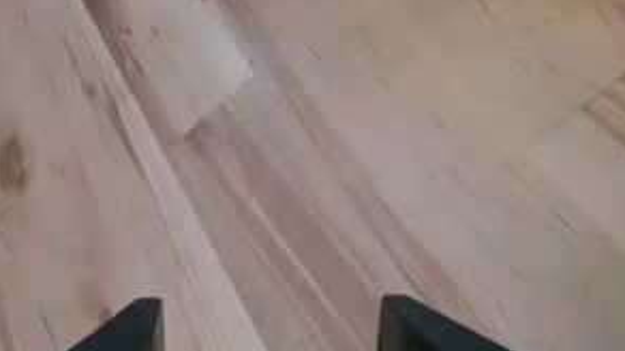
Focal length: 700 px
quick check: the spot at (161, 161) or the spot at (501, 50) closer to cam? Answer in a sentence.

Measured from the camera, the closer of the spot at (161, 161) and the spot at (501, 50) is the spot at (501, 50).

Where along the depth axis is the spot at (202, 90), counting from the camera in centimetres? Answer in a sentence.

The distance between the lens and the spot at (202, 90) is 25.5 centimetres.

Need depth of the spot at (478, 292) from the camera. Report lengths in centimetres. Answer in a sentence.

Looking through the camera, the spot at (478, 292) is about 18.2 centimetres away.

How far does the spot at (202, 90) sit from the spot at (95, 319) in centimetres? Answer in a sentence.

From the spot at (95, 319) to the spot at (202, 90) it is 9.1 centimetres.

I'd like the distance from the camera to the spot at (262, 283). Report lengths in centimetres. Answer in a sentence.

The spot at (262, 283) lies at roughly 21.0 centimetres from the camera.

